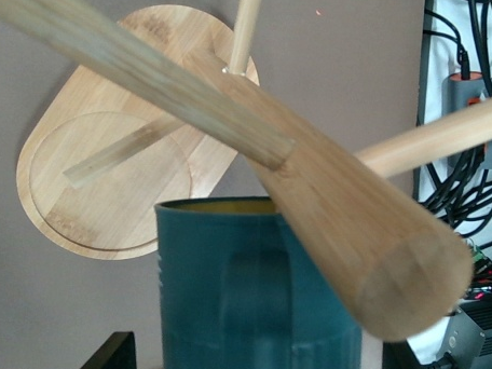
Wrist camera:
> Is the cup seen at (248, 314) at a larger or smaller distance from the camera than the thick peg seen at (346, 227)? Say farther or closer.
Farther
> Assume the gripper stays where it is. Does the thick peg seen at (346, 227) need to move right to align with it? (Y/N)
N
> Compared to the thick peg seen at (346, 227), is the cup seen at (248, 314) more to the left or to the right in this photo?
Left
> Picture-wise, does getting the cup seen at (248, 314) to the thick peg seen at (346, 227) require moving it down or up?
Up
